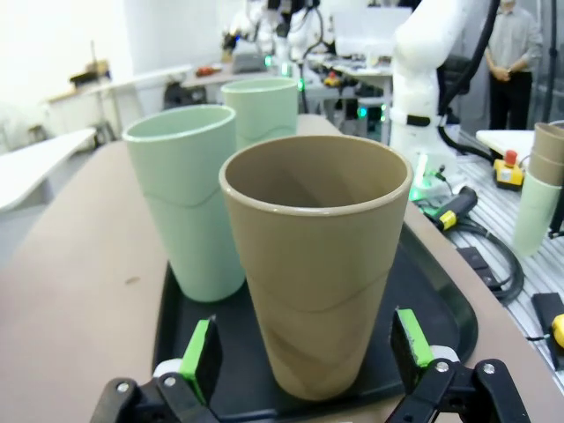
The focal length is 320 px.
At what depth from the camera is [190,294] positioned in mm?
286

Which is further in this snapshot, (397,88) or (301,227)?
(397,88)

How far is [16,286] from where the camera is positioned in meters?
0.306

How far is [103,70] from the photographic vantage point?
3341 millimetres

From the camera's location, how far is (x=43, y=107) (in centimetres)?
384.9

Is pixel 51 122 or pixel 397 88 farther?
pixel 51 122

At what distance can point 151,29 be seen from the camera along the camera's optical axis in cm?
353.6

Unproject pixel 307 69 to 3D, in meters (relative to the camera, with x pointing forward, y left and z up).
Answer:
(2.051, -0.175, 1.012)

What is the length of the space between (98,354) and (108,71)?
4.155 metres

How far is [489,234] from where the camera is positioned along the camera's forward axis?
555mm

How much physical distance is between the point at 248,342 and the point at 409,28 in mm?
653

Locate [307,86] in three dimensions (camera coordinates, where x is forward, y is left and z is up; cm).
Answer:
(190.7, -16.0, 81.4)

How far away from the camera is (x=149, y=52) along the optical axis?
11.590 ft

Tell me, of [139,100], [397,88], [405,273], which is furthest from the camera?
[139,100]

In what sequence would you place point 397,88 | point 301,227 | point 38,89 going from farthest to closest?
point 38,89, point 397,88, point 301,227

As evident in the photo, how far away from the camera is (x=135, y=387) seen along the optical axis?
8.3 cm

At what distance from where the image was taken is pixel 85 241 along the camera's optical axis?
0.384m

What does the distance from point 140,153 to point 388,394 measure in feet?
0.773

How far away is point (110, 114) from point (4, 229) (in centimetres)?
293.7

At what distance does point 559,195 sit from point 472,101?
334.1cm

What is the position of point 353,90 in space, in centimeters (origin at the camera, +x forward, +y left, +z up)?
(208.1, -50.0, 87.6)

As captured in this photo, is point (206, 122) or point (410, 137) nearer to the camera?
point (206, 122)

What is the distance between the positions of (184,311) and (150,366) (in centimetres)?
6.3
